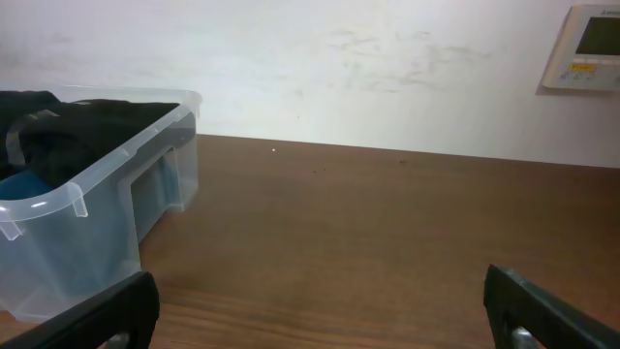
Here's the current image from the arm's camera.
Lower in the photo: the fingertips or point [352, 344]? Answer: point [352, 344]
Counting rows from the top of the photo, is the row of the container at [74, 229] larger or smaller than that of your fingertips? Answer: smaller
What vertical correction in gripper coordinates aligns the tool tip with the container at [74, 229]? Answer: 6.4cm down
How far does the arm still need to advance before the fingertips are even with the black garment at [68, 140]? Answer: about 17.2cm
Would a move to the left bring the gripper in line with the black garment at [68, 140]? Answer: yes
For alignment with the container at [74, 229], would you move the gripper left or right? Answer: left
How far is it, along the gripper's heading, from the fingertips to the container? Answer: about 12.1cm
